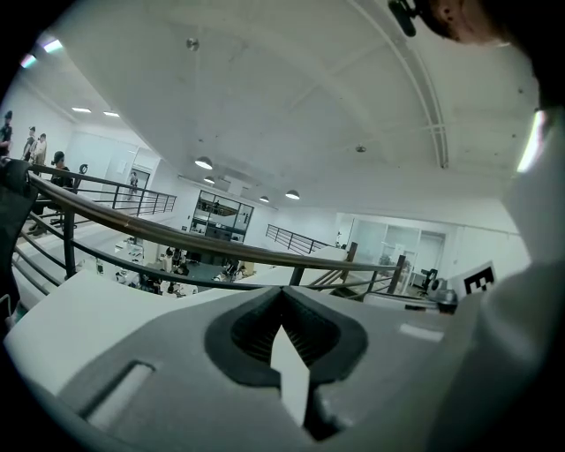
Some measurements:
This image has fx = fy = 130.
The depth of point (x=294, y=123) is 2.68 metres.
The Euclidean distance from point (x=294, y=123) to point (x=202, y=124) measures 2.45 metres.
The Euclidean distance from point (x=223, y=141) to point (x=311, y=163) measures 2.87 metres.
